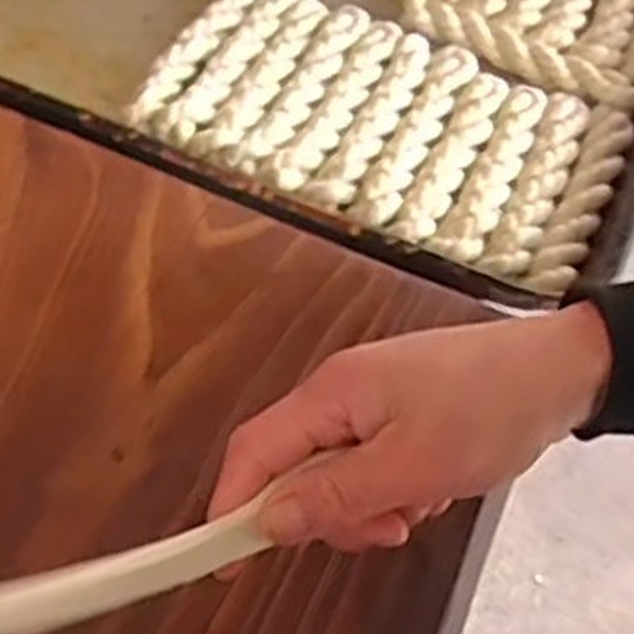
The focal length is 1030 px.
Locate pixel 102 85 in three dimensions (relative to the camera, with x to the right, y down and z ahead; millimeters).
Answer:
(-132, -142, 620)

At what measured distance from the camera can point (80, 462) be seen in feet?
1.39

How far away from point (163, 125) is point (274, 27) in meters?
0.11

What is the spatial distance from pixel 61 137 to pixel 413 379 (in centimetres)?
26.8

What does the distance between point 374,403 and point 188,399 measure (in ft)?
0.39

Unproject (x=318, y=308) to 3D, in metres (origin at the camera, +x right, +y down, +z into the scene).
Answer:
(0.000, -0.004, 0.485)

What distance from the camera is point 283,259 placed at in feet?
1.63

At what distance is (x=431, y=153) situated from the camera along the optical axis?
584 millimetres

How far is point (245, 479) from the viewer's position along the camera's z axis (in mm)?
356

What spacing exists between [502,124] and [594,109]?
0.06 m

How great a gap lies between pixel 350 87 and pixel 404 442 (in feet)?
1.04

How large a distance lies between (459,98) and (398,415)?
31.9cm

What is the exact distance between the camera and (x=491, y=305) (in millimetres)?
498

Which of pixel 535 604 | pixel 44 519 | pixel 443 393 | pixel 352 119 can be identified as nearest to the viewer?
pixel 443 393

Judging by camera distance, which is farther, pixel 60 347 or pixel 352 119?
pixel 352 119

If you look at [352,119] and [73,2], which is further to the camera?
[73,2]

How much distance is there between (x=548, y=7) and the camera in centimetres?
67.9

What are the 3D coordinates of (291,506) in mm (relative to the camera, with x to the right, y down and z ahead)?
(-9, 64, 347)

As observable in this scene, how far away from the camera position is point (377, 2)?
2.297 ft

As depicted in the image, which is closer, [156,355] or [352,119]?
[156,355]

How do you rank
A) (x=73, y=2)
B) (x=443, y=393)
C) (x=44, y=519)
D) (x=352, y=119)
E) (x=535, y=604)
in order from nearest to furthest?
(x=443, y=393), (x=44, y=519), (x=352, y=119), (x=73, y=2), (x=535, y=604)

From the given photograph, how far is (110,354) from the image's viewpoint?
44.8 cm

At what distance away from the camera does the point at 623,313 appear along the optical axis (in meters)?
0.38
